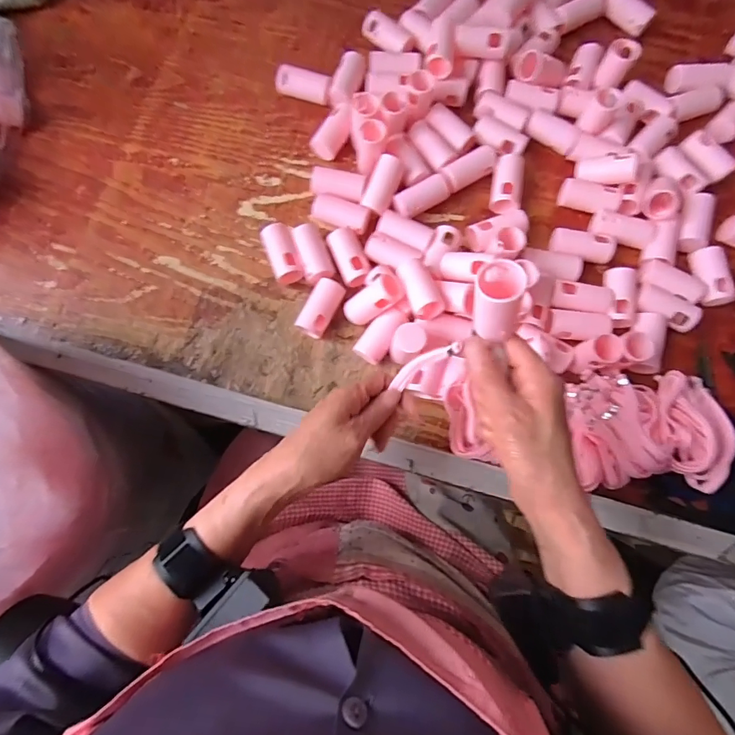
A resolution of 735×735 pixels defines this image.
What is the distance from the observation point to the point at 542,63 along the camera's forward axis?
52.4 cm

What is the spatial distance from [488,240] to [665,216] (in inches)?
8.05

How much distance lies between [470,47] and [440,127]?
3.73 inches

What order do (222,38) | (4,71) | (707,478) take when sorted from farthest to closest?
(222,38) > (4,71) > (707,478)

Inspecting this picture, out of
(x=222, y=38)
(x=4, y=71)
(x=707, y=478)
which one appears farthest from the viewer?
(x=222, y=38)

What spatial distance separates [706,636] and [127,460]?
0.92m

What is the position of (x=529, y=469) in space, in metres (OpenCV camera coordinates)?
(0.104, 0.065, 0.279)

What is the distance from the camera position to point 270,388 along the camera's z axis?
0.48 m

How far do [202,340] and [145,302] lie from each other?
83 mm

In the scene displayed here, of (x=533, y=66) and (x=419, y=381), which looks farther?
(x=533, y=66)

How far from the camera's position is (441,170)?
512mm

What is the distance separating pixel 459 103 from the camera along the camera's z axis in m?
0.55

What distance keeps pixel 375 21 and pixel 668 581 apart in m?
1.03

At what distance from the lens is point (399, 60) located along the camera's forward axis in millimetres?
547

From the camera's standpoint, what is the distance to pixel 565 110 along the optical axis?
1.775 ft

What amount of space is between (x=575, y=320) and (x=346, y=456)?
0.31 m

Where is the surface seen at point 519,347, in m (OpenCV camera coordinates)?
(0.110, -0.015, 0.314)

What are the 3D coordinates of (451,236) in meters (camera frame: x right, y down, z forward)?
(0.095, -0.148, 0.493)

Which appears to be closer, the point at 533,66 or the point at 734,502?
the point at 734,502

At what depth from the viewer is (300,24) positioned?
0.58 metres

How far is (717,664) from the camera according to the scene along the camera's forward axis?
69.0 cm

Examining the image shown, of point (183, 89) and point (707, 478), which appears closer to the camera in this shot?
point (707, 478)

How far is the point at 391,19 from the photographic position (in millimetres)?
559
